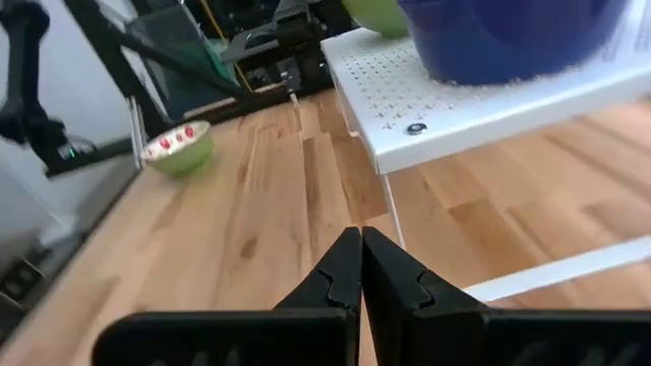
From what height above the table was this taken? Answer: 213 mm
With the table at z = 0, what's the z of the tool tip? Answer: 136 mm
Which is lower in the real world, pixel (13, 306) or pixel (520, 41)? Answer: Pixel (13, 306)
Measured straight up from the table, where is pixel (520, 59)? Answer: 152 mm
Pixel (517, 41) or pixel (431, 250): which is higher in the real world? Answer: Pixel (517, 41)
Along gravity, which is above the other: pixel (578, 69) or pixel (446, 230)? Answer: Pixel (578, 69)
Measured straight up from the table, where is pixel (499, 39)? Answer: 164 mm
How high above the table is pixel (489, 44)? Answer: 162 mm
